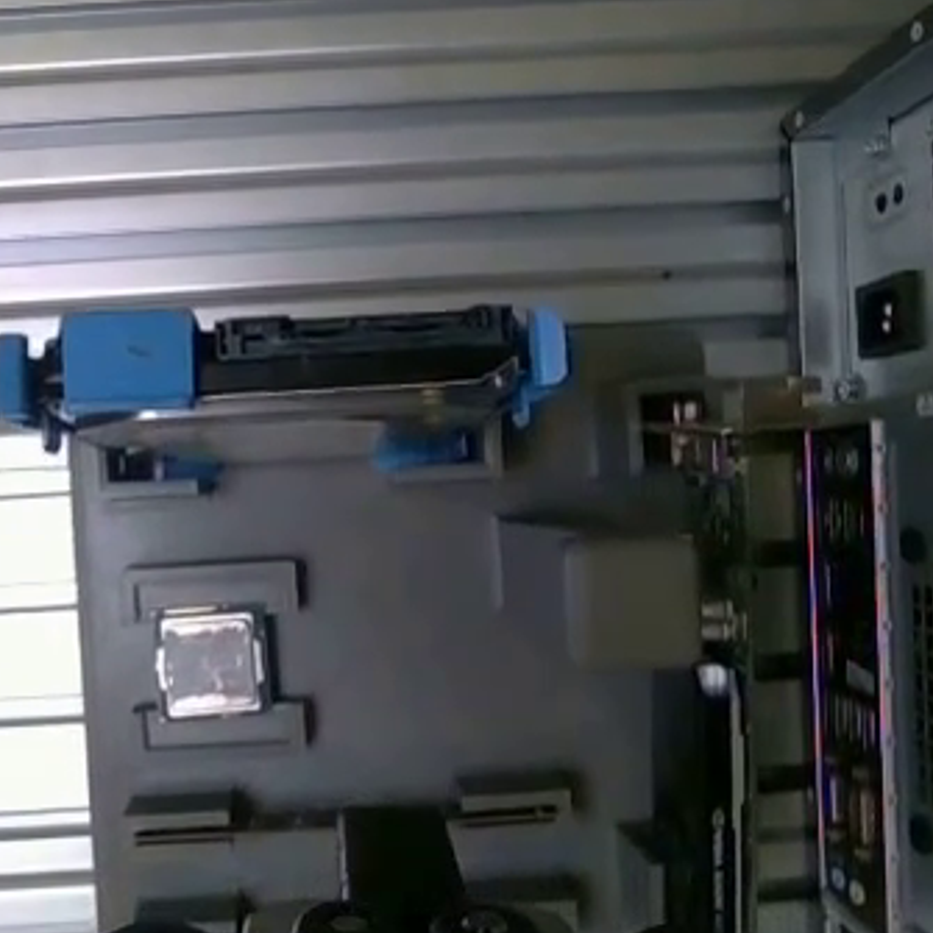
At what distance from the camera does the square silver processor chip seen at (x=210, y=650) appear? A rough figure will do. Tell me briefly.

It's 36 cm away.

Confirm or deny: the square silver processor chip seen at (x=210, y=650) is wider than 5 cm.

No

